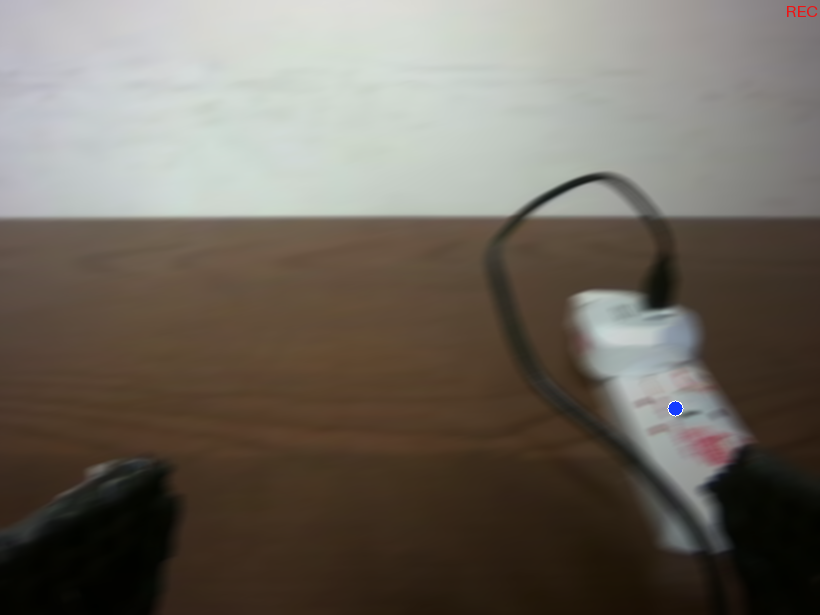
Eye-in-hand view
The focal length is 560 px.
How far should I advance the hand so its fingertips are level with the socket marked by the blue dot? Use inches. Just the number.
7.4

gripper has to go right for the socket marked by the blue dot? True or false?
True

